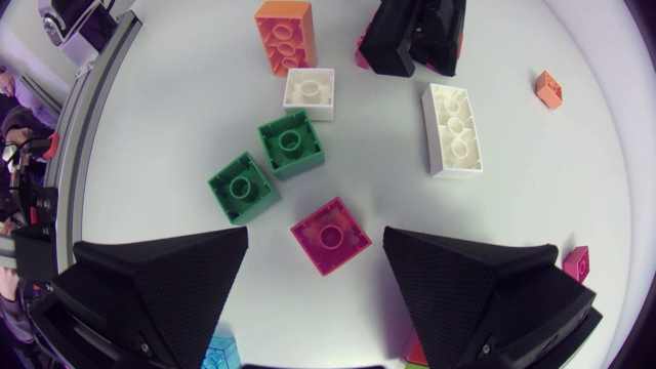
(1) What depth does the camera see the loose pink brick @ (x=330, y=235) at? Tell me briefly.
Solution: 0.123 metres, roughly.
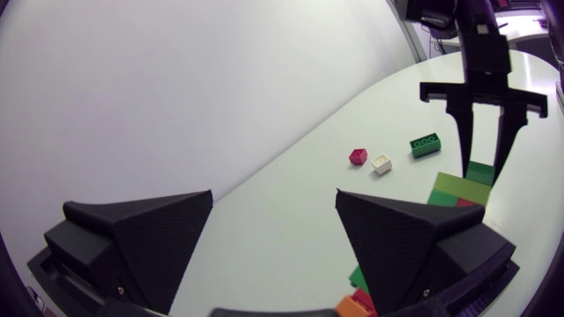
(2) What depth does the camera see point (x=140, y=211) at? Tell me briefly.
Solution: 0.053 metres, roughly.
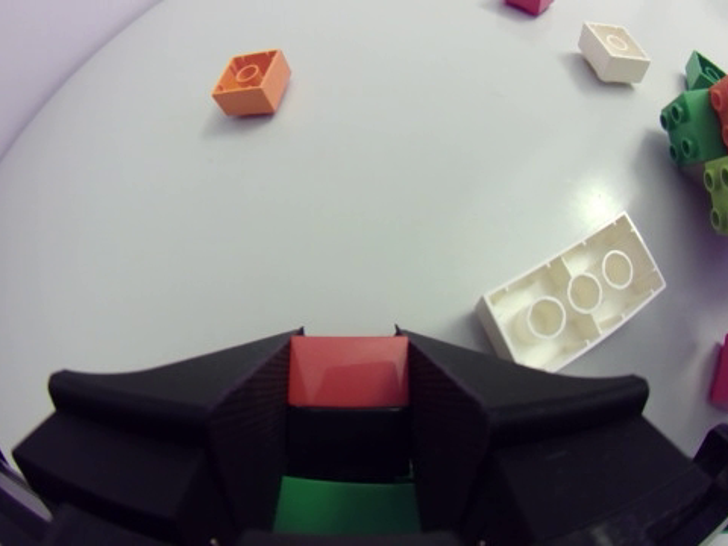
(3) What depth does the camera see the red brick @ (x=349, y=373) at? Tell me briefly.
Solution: 0.088 metres, roughly.
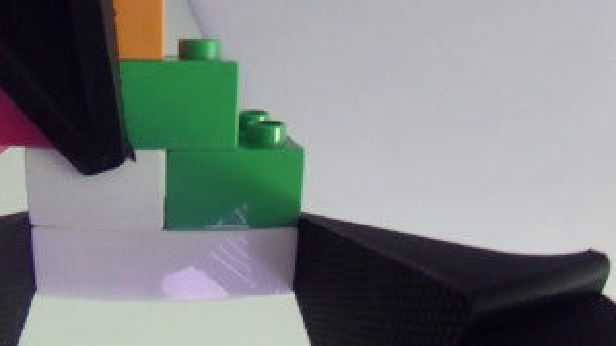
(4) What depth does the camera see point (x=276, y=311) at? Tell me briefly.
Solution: 0.562 metres, roughly.
